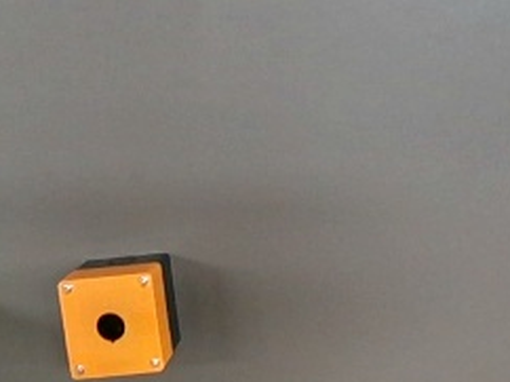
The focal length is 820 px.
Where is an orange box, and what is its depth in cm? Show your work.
Position in the image: (121, 317)
Endpoints: (112, 260), (126, 373)
Span in pixels = sqrt((126 - 112)**2 + (373 - 260)**2) = 114 px
Physical span ~ 8.6 cm
Depth = focal length * physical span / span in pixels = 820 * 8.6 / 114 = 61.9 cm
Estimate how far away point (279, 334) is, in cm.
67.4
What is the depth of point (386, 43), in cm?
64.7
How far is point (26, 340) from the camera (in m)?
0.675
